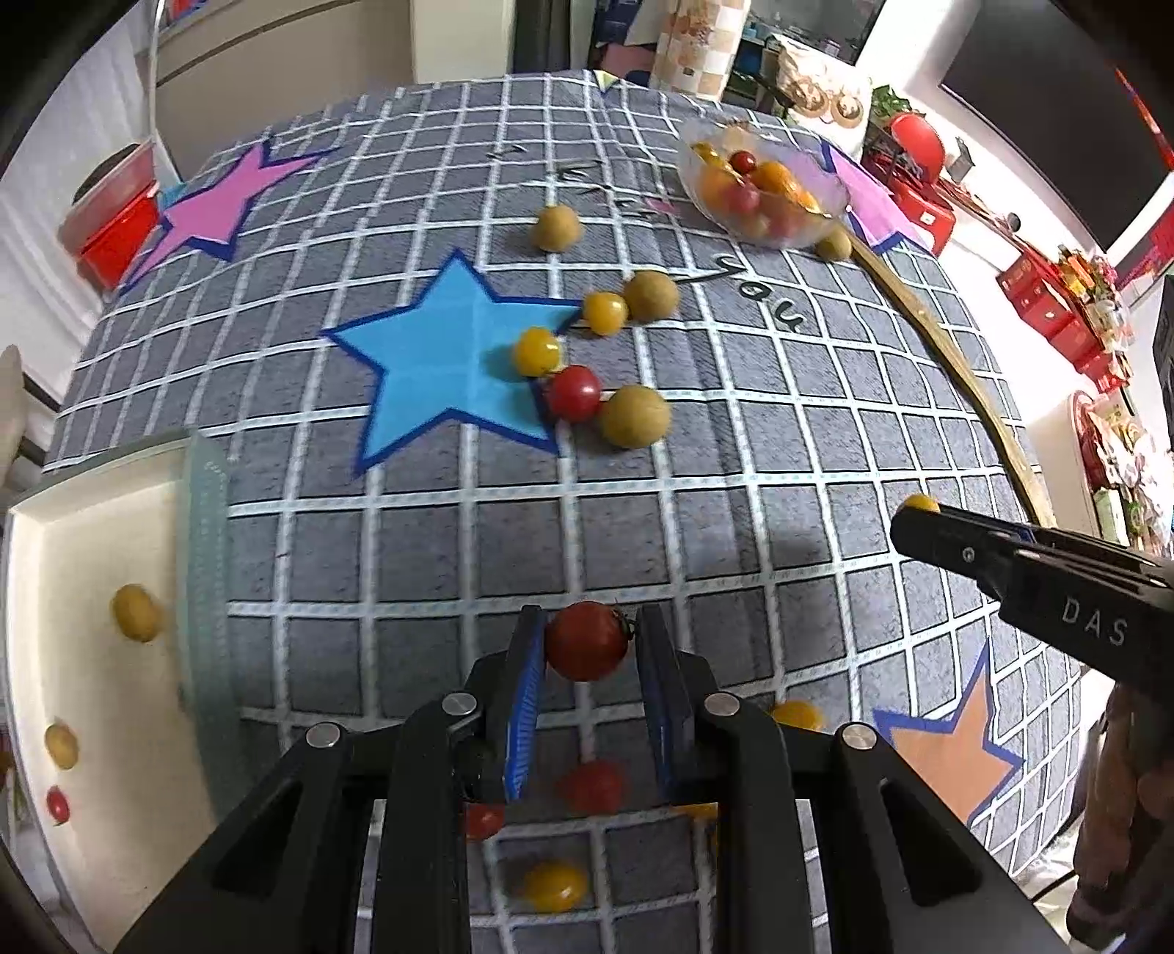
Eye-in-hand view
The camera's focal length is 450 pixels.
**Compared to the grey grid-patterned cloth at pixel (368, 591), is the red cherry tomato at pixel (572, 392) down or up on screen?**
up

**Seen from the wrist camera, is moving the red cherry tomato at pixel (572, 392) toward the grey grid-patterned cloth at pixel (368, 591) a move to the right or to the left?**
left

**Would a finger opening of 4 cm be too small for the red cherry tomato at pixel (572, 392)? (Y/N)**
N

